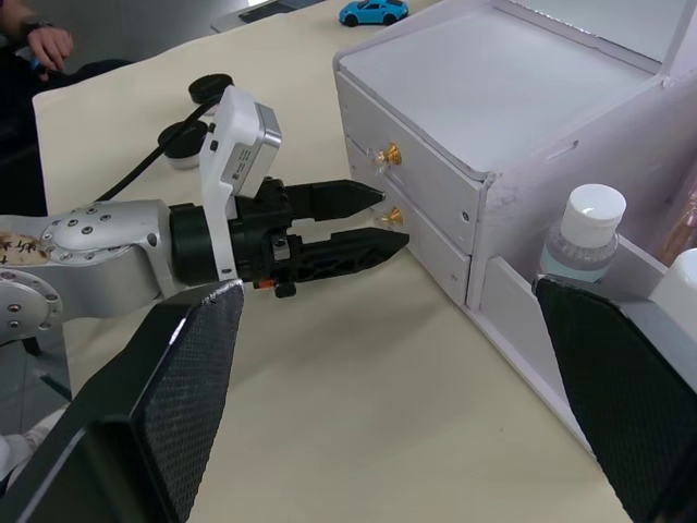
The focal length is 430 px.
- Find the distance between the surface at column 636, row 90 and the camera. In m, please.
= 0.210
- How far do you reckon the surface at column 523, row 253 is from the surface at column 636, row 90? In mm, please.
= 97
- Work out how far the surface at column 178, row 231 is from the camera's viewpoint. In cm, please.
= 23.1
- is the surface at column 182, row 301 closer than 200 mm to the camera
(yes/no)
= yes
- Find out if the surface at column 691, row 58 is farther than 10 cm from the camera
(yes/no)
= yes
